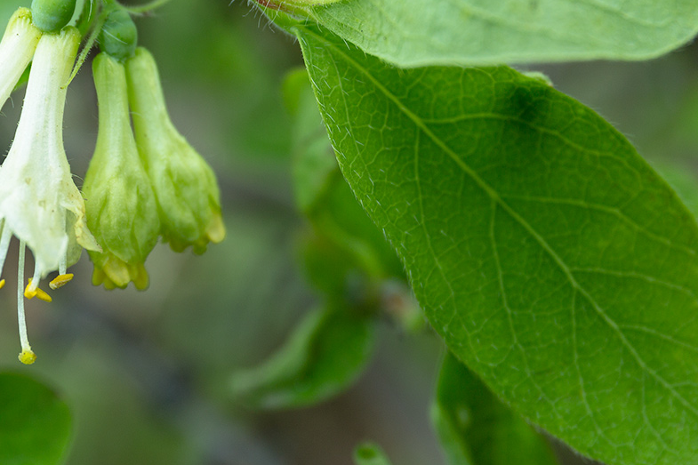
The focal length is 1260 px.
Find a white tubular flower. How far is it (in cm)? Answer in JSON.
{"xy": [36, 188], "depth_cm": 8.0}
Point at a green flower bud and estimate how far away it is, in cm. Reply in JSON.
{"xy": [117, 188], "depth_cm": 8.2}
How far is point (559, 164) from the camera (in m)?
0.077
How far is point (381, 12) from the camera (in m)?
0.072
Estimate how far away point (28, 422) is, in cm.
9.9
